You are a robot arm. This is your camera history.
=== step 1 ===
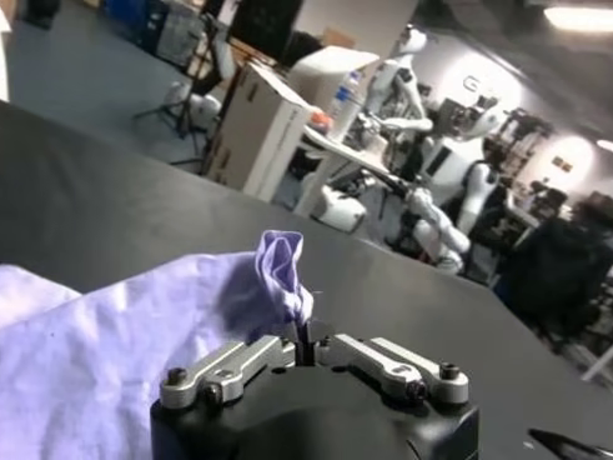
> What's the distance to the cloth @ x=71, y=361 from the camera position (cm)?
21.9
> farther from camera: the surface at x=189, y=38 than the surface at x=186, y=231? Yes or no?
yes
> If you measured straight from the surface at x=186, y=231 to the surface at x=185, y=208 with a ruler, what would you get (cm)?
5.6
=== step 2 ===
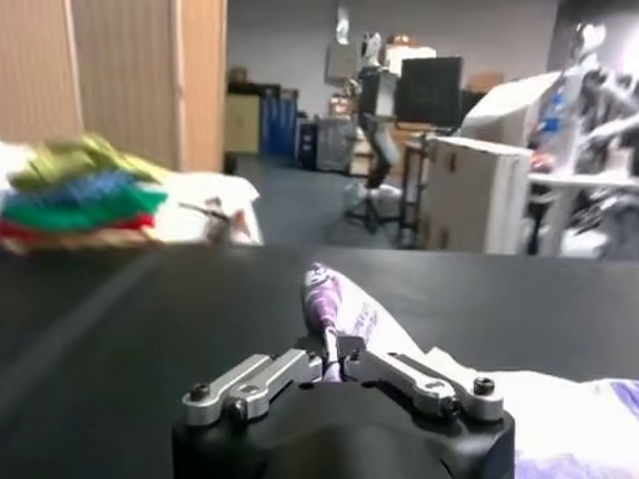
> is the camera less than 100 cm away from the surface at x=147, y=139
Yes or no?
no
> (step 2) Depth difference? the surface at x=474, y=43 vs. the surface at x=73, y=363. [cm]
662.8
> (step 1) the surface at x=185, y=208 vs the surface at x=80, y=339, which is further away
surface at x=185, y=208
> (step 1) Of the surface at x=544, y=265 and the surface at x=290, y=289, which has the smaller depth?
surface at x=290, y=289
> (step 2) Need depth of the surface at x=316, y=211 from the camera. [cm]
413.9
